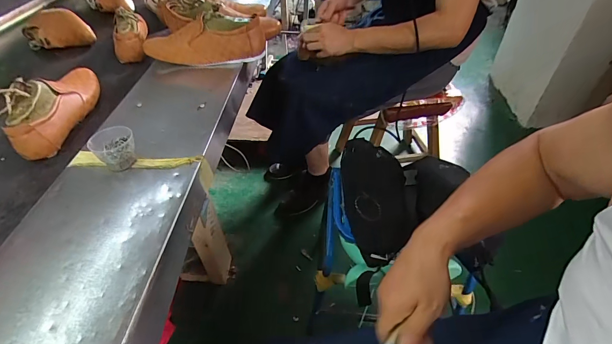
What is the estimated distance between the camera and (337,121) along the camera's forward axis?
3.391 ft

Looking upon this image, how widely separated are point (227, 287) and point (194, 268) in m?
0.126

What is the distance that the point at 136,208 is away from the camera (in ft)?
1.495

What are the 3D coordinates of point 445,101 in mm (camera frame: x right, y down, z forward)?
(451, -231, 1077)

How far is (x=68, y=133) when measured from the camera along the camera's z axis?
2.061ft

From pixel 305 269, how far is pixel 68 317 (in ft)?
2.791

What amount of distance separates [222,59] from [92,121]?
1.037 feet

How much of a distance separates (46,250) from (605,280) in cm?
57.5

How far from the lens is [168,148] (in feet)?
1.893

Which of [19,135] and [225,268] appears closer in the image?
[19,135]

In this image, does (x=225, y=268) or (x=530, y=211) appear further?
(x=225, y=268)

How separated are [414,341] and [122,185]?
45.0cm

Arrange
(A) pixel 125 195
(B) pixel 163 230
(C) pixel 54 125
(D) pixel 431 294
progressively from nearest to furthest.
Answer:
(D) pixel 431 294 < (B) pixel 163 230 < (A) pixel 125 195 < (C) pixel 54 125

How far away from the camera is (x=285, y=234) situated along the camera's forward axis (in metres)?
1.254

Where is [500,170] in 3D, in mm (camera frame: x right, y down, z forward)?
(240, -3, 420)

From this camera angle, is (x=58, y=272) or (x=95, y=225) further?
(x=95, y=225)

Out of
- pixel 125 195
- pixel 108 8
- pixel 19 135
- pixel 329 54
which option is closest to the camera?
pixel 125 195

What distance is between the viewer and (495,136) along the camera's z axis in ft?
5.840

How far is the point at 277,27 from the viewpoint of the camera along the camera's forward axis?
2.622 ft

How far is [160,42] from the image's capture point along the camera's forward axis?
2.311 feet

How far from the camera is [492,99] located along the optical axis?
77.17 inches

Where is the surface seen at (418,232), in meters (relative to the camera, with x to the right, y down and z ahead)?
(0.139, 0.074, 0.419)

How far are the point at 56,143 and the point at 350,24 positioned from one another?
2.853 feet
